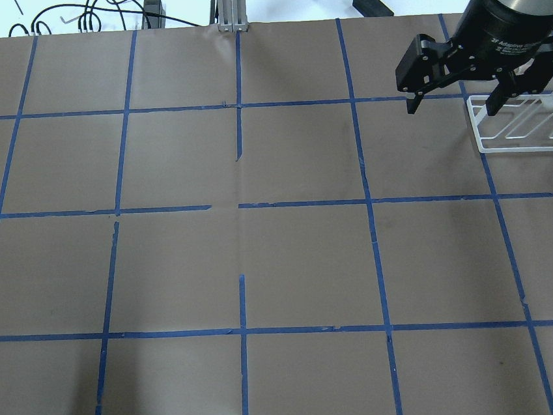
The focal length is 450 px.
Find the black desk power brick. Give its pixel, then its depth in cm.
(364, 1), 116.6 cm
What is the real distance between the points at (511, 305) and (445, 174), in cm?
26.6
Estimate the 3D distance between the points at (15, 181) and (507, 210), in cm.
96.6
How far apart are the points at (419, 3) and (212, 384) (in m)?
1.07
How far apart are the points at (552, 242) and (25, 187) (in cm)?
101.4
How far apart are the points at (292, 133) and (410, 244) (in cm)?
32.1
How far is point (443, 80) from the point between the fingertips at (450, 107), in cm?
7.9
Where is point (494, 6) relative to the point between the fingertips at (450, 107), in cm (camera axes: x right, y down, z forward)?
-4.0, -4.7, -16.0
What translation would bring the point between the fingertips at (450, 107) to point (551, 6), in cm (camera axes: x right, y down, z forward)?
-0.9, -3.7, -18.3
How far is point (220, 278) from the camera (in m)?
0.83
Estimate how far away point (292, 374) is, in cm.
75.0
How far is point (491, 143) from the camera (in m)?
0.91
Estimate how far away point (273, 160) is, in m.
0.92
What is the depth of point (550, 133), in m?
0.90
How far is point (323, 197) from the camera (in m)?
0.88
